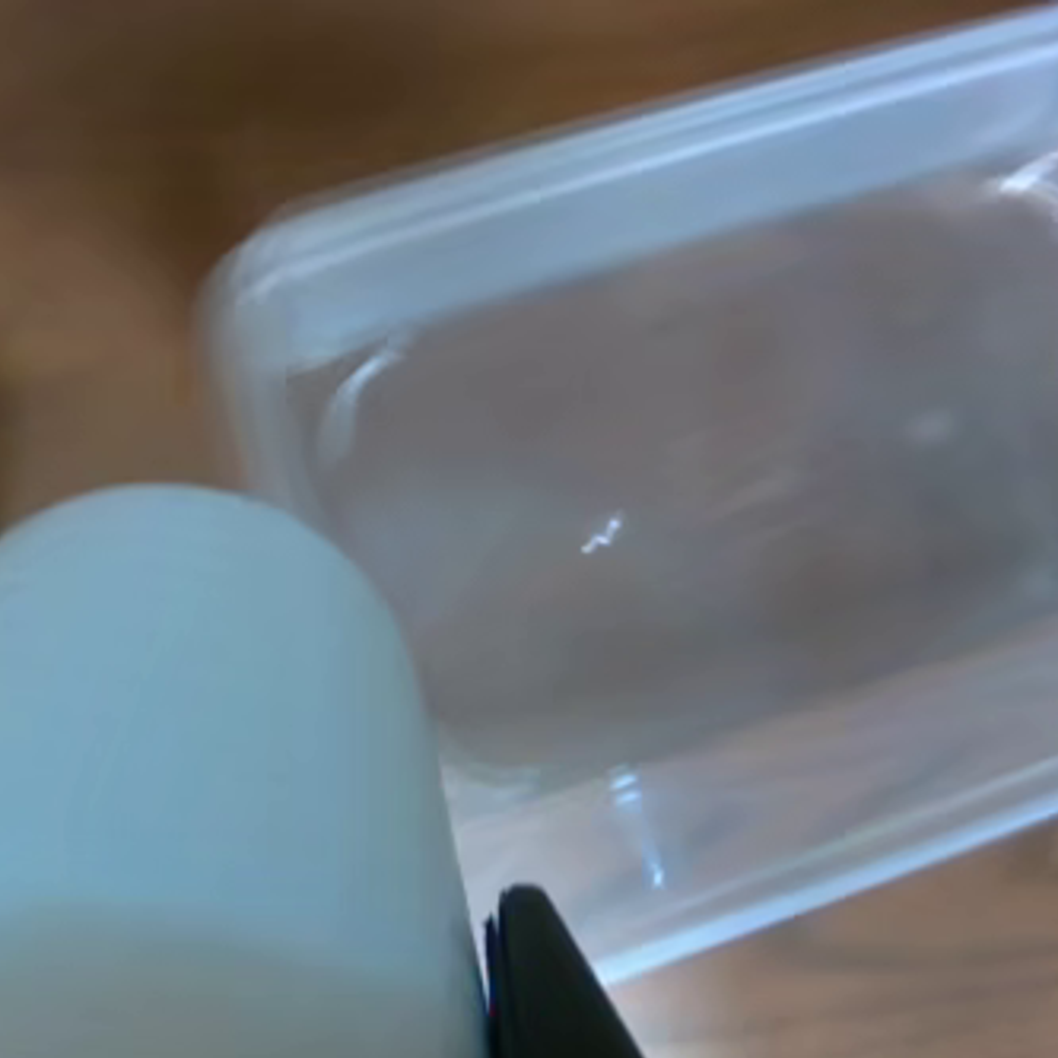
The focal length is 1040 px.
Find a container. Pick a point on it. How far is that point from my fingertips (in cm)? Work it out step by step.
Where the fingertips would meet: at (449, 947), depth: about 9.5 cm
Container: at (830, 487), depth: about 34.8 cm
Ahead = object depth - fingertip depth = 34.8 - 9.5 = 25.3 cm
Right of the fingertips: about 12.6 cm
Down from the fingertips: about -6.5 cm
Distance = sqrt(ahead^2 + right^2 + down^2) = sqrt(25.3^2 + 12.6^2 + (-6.5)^2) = 29.0 cm
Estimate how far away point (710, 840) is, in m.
0.35
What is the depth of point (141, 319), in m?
0.31
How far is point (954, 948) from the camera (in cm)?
36.4
